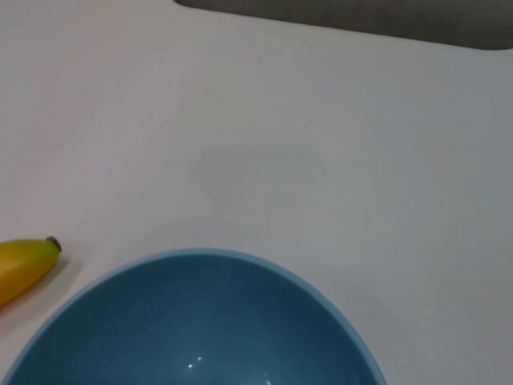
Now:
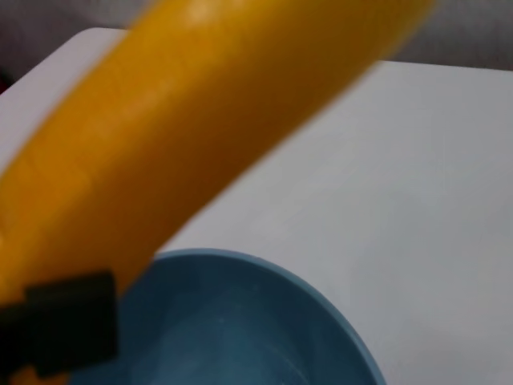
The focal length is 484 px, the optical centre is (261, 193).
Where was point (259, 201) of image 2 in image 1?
[95, 145]
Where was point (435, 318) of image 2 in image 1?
[239, 246]
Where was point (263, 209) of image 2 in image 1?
[98, 153]
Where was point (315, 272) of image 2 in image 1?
[141, 211]
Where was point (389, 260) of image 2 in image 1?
[208, 198]
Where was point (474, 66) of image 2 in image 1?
[312, 24]
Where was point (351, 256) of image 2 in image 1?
[176, 196]
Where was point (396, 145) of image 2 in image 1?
[231, 94]
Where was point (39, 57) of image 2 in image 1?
out of view
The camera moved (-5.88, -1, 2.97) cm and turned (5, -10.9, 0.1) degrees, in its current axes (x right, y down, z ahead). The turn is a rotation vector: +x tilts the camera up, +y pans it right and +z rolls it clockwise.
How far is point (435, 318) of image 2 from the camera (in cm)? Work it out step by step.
Match in image 1: (239, 246)
Lens distortion: small
Corrected for the turn = (239, 246) rotated by (-5, 10.9, -0.1) degrees = (332, 290)
Parallax in x = 332 − 435 = -103 px
Pixels from centre = 332 − 261 = 71 px
Depth = (focal length × move right − pixels from centre × move ahead) ÷ parallax = (484 × (-5.88) − 71 × 2.97) ÷ (-103) = (-2845.92 − 210.87) ÷ (-103) = -3056.79 ÷ (-103) = 29.7 cm
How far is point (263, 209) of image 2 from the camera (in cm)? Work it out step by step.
Match in image 1: (98, 153)
Lens distortion: small
Corrected for the turn = (98, 153) rotated by (-5, 10.9, -0.1) degrees = (196, 196)
Parallax in x = 196 − 263 = -67 px
Pixels from centre = 196 − 261 = -65 px
Depth = (focal length × move right − pixels from centre × move ahead) ÷ parallax = (484 × (-5.88) − (-65) × 2.97) ÷ (-67) = (-2845.92 − (-193.05)) ÷ (-67) = -2652.87 ÷ (-67) = 39.6 cm
